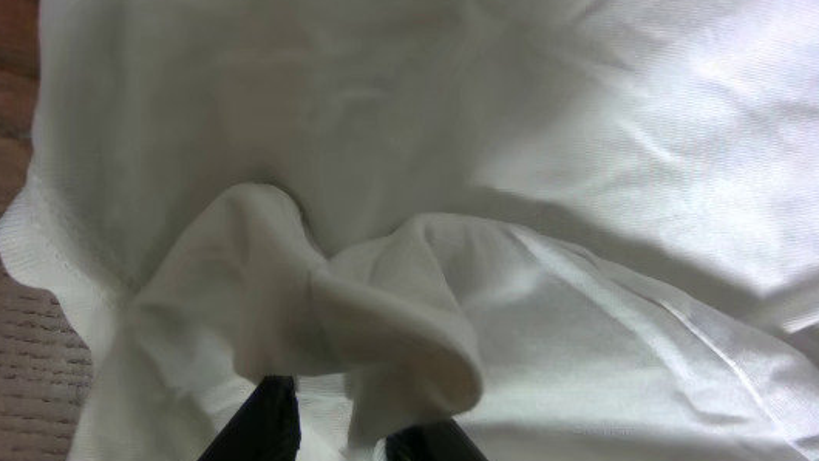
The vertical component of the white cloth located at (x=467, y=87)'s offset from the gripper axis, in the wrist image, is 5.1 cm up.
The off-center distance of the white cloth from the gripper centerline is 2.7 cm to the right.
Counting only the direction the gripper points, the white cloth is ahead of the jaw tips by 3.5 cm.
